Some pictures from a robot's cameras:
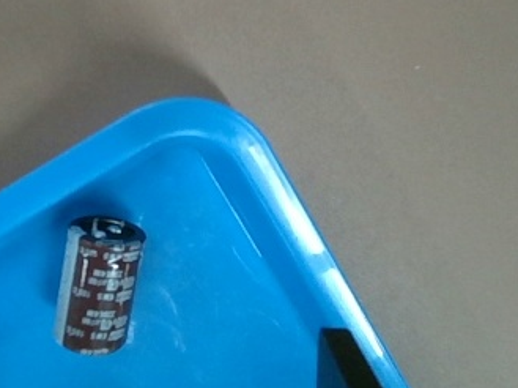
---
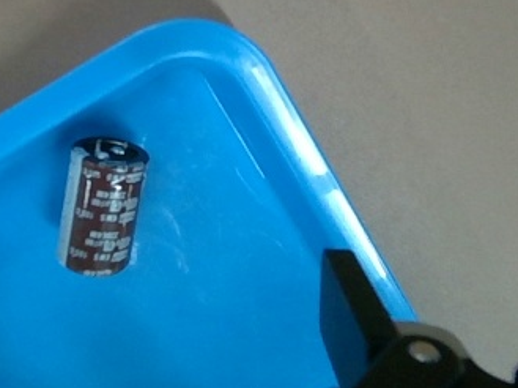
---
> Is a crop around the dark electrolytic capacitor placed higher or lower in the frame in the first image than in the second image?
Lower
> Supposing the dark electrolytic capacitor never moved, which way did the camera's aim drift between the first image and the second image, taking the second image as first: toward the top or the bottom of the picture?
The top
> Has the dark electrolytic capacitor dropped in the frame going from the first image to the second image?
No
